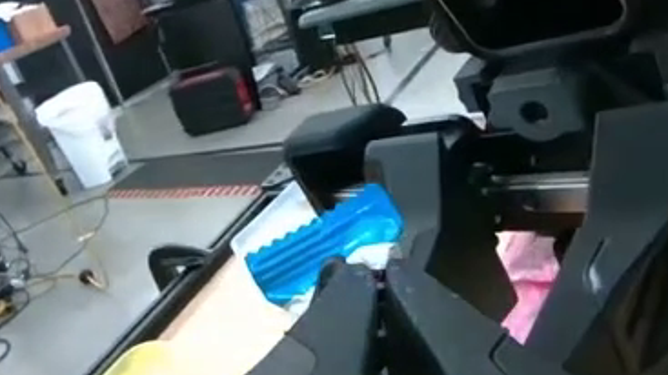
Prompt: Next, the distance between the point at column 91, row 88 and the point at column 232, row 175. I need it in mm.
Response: Best guess: 1308 mm.

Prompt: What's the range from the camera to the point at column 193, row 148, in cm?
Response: It's roughly 408.3 cm from the lens.

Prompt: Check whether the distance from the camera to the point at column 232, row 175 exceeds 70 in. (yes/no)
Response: Yes.

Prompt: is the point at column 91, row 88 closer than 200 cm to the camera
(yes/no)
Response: No.

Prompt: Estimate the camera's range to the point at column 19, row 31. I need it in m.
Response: Looks like 3.476 m.

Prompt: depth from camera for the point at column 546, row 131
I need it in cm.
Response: Depth: 15.4 cm.

